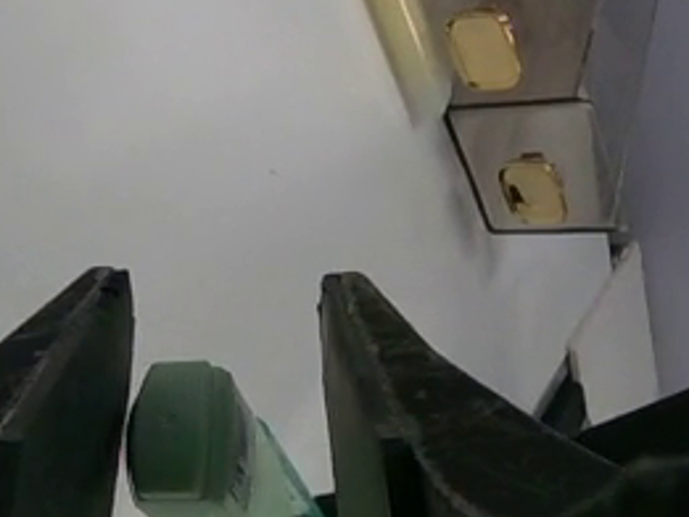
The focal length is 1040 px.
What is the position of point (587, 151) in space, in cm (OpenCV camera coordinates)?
(10.4, -4.7, 45.4)

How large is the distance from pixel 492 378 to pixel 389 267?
127 millimetres

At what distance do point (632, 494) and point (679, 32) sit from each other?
721 millimetres

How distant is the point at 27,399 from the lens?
9.3cm

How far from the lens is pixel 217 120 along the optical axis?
0.307 metres

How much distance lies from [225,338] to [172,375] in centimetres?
18.8

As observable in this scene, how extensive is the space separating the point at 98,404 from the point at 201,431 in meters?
0.014

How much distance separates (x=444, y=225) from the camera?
0.462 m

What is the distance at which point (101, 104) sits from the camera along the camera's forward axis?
0.853ft

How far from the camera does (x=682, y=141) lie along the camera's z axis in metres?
0.730

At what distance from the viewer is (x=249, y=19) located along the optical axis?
0.323 meters

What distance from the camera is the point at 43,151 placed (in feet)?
0.791

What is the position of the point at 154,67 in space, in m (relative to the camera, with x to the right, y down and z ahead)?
(-0.053, -0.053, 0.279)

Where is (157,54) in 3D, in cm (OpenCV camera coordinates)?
(-5.2, -5.7, 28.1)

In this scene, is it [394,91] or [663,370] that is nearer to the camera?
[394,91]

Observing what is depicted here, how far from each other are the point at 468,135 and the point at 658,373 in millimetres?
407

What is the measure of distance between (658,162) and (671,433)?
0.575 m

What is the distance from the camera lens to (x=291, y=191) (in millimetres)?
346

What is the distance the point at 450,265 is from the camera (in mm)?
467
